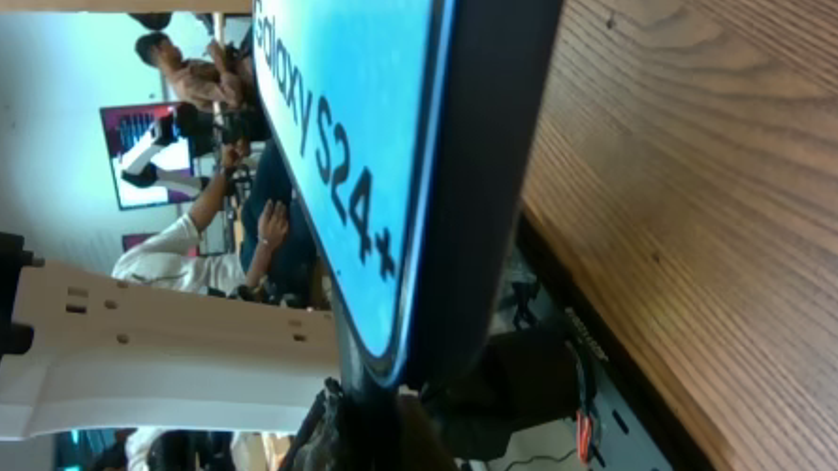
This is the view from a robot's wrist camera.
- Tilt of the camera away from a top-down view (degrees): 68
